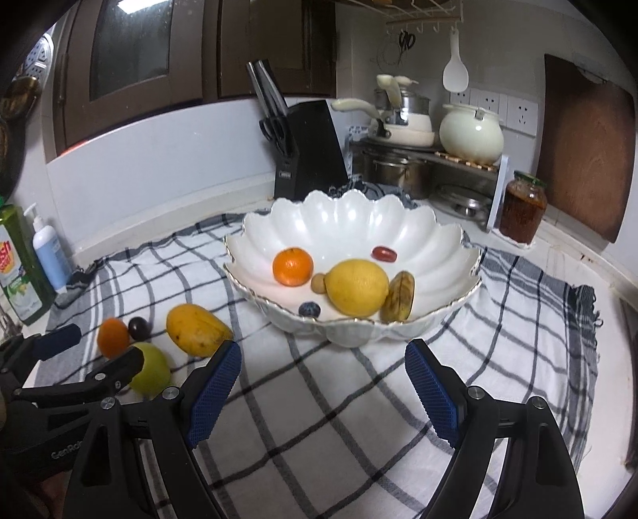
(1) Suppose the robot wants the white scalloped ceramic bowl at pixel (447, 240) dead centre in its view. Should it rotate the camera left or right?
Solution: right
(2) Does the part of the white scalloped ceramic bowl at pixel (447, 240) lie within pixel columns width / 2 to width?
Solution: yes
